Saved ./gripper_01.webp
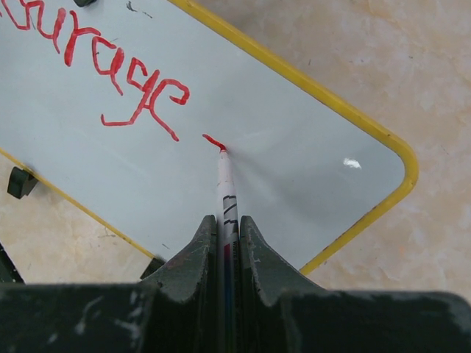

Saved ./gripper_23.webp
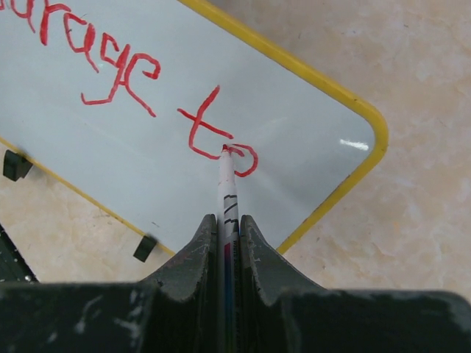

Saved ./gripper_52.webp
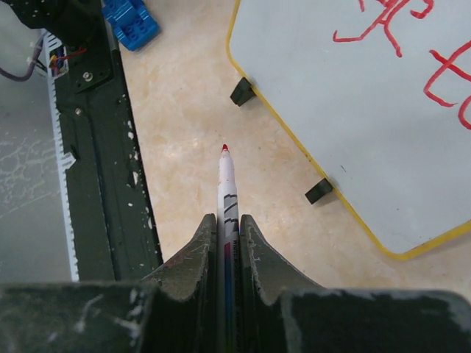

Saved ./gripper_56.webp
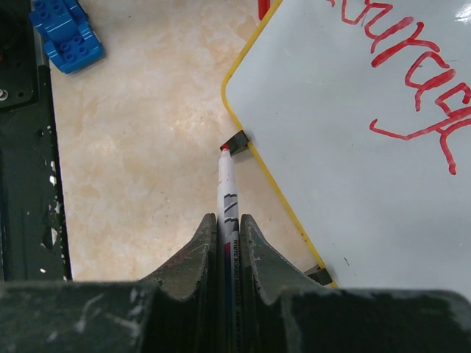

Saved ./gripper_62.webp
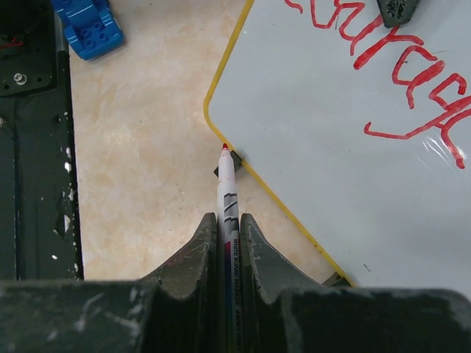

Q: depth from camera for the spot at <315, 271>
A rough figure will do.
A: 294 mm
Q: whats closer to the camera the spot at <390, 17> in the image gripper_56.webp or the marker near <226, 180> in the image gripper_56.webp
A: the marker near <226, 180> in the image gripper_56.webp
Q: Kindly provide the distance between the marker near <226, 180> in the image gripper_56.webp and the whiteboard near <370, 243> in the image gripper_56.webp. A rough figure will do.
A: 134 mm
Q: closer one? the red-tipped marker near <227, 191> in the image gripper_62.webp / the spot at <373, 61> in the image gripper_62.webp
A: the red-tipped marker near <227, 191> in the image gripper_62.webp
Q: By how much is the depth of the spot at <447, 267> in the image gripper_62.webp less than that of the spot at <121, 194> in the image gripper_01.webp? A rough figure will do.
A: 58 mm
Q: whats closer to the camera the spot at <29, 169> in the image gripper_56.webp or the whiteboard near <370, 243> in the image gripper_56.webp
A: the whiteboard near <370, 243> in the image gripper_56.webp
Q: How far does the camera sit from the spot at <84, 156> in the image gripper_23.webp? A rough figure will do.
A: 259 mm
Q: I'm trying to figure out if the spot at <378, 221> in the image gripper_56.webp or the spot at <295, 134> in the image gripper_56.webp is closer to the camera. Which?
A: the spot at <378, 221> in the image gripper_56.webp
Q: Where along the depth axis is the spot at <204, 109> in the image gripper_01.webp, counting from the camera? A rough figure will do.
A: 178 mm
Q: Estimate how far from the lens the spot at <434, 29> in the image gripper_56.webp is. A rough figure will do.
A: 179 mm
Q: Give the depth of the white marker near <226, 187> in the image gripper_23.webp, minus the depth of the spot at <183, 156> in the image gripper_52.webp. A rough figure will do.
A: -249 mm
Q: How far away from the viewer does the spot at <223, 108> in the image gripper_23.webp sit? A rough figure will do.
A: 174 mm
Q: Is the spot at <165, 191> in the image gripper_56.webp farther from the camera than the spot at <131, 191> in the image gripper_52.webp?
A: no
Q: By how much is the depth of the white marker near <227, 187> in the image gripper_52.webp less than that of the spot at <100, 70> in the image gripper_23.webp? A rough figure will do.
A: 42 mm
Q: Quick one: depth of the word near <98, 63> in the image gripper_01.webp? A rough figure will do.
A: 191 mm
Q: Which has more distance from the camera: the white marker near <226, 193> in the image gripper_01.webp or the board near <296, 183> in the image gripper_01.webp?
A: the board
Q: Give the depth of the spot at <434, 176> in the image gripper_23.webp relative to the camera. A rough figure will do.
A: 321 mm
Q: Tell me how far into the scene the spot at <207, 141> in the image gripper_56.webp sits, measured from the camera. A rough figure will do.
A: 344 mm
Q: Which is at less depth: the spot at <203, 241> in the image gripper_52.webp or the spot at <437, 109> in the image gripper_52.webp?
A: the spot at <203, 241> in the image gripper_52.webp
